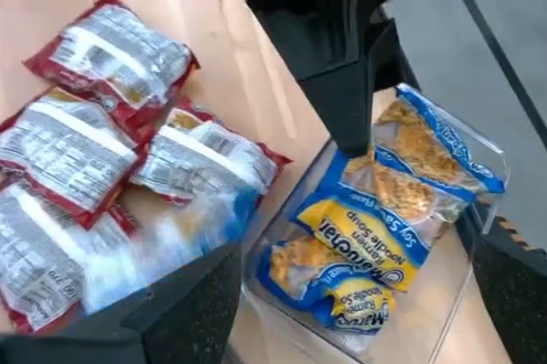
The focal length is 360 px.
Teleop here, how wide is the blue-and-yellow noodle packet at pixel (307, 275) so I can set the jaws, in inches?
2.1 inches
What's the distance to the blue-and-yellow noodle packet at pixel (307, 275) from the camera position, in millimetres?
286 millimetres
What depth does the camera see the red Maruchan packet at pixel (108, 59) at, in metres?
0.346 metres
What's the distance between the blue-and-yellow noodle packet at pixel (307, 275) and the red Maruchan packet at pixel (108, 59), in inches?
11.2 inches
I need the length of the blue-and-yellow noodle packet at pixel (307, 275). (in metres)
0.121 metres
